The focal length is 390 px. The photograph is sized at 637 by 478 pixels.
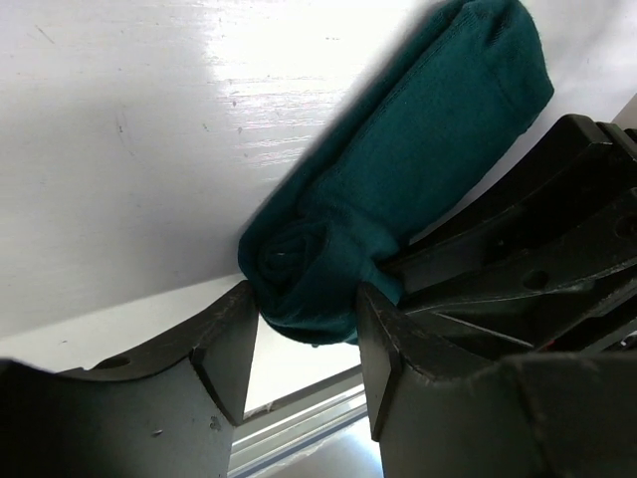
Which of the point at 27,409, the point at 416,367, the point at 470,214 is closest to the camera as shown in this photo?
the point at 27,409

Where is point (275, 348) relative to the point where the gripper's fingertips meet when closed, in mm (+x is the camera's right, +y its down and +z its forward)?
(-19, 39, 60)

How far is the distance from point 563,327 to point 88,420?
175 mm

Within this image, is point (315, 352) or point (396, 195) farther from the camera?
point (315, 352)

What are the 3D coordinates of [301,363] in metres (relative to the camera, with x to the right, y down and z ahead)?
(-0.012, 0.072, 0.236)

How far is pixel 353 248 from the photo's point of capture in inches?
5.84

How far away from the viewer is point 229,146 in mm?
120

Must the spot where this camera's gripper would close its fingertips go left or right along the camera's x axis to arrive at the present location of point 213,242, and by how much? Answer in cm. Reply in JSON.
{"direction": "left", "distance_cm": 3.3}

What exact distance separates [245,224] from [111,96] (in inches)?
2.41

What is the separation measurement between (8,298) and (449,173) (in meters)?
0.162

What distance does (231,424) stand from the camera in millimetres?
106

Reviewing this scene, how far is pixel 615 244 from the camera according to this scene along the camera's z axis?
13.0 cm

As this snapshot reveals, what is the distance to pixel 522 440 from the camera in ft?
0.113

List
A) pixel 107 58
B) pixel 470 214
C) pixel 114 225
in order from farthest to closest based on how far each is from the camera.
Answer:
pixel 470 214 > pixel 114 225 > pixel 107 58

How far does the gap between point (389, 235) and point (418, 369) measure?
0.105 m

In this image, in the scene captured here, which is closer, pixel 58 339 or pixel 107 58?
pixel 107 58

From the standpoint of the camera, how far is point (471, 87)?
14.6 centimetres

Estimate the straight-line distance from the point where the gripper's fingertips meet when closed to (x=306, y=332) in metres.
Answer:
0.018

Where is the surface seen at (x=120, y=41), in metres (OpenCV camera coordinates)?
(-0.046, -0.047, 0.089)

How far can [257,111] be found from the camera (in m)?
0.117

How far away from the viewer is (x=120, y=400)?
49 mm

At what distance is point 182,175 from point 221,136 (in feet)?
0.055

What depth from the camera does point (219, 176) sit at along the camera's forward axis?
126 millimetres

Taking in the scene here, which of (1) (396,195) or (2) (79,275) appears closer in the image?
(2) (79,275)

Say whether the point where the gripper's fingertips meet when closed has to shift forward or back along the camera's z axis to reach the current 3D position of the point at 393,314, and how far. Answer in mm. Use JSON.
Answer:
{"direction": "back", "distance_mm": 45}

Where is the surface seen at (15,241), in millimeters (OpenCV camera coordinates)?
(-84, -1, 106)

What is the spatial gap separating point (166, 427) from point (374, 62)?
0.386 feet
